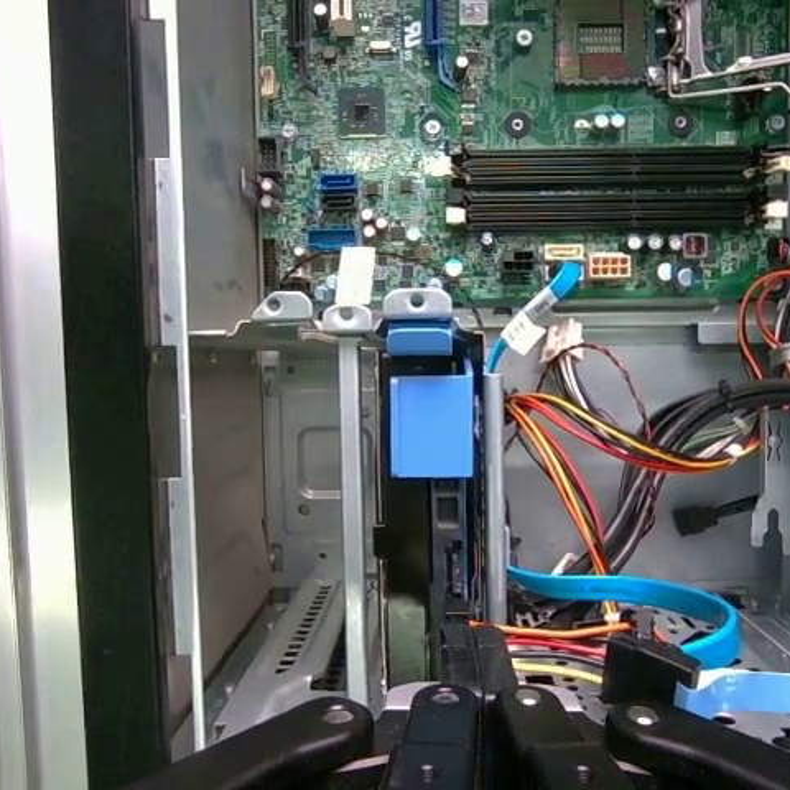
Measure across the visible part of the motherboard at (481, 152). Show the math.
Physical size ~ 23.4 cm
Opposite edges: (259, 152), (777, 152)
Size in pixels = 777 - 259 = 518 px
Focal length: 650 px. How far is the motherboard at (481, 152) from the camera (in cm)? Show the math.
Depth = focal length * physical size / size in pixels = 650 * 23.4 / 518 = 29.4 cm
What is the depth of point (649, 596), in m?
0.199
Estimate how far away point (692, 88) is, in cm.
29.5
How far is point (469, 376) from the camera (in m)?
0.167
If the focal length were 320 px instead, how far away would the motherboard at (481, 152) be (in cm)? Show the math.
Depth = focal length * physical size / size in pixels = 320 * 23.4 / 518 = 14.5 cm
